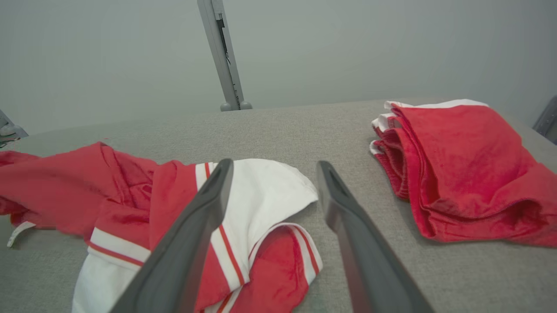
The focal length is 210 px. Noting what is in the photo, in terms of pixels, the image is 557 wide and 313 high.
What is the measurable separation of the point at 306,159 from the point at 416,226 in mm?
131

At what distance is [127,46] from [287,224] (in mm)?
744

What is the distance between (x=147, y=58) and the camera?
642 millimetres

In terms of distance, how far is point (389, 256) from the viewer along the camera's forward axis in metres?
0.065

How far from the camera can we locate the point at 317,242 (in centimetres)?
18.2

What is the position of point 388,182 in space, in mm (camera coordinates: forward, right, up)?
(222, 118, -31)

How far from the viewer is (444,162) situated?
177 mm

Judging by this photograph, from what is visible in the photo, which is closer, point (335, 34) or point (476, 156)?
point (476, 156)

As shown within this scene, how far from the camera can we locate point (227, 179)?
3.69 inches

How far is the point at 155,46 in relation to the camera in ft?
2.023

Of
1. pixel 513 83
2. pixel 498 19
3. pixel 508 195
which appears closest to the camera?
pixel 508 195

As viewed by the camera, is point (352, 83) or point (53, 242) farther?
point (352, 83)

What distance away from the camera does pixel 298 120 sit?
34.8 centimetres

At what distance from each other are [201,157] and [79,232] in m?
0.148

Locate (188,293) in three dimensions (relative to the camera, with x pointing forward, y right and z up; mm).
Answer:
(58, -25, -39)

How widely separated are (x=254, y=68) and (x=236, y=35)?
102mm

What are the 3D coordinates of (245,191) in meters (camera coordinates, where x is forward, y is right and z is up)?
(0.197, -0.029, -0.035)

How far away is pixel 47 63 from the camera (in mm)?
670

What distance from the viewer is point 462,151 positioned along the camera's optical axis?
18.4 centimetres

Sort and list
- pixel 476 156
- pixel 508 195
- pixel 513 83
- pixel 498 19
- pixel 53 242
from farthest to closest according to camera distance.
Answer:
pixel 513 83 > pixel 498 19 > pixel 53 242 > pixel 476 156 > pixel 508 195

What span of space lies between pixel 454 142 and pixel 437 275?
0.117 metres

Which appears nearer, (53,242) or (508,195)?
(508,195)

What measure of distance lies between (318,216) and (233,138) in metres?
0.182
